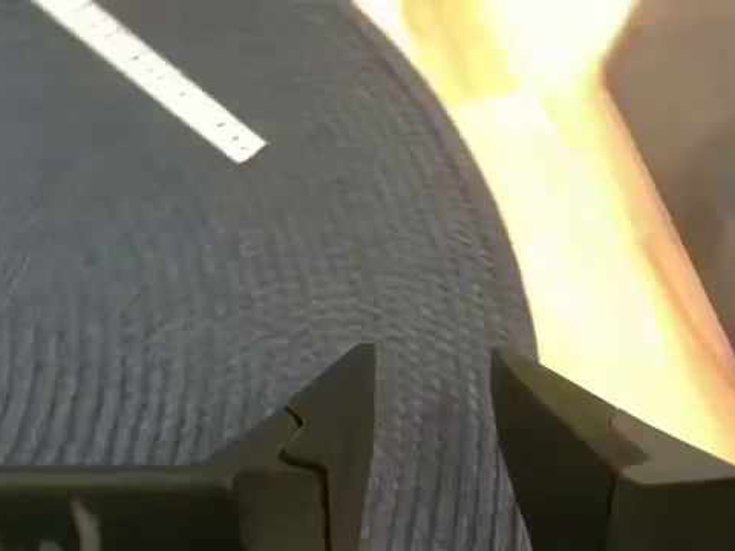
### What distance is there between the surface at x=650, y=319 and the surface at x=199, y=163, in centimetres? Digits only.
14.6

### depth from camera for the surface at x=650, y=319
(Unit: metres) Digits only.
0.149

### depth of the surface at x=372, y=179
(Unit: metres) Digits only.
0.156

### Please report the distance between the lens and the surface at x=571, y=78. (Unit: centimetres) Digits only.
17.5

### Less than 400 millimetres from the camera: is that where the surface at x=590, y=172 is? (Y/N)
Y

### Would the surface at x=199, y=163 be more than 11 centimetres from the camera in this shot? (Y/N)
Y

